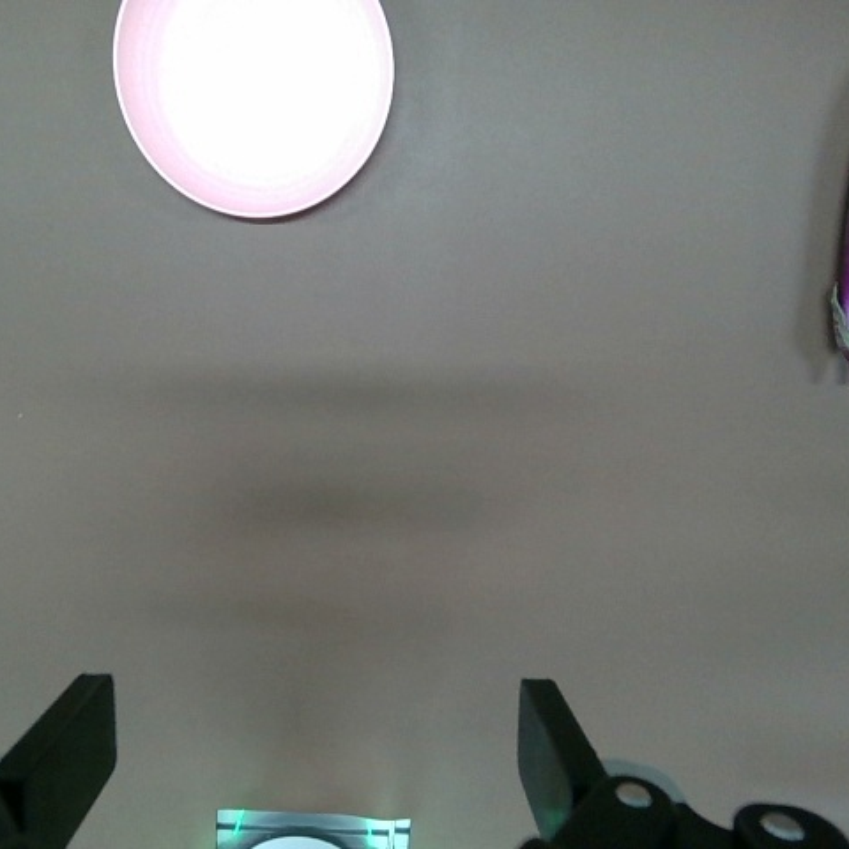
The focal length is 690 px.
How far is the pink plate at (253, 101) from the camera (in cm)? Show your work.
Physical size ≈ 18.8 cm
Edges: (122, 108), (388, 108)
Size in pixels = 388 - 122 = 266 px
Depth = focal length * physical size / size in pixels = 690 * 18.8 / 266 = 48.8 cm
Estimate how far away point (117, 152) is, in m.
0.513
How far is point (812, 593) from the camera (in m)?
0.619
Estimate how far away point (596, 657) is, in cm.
63.8
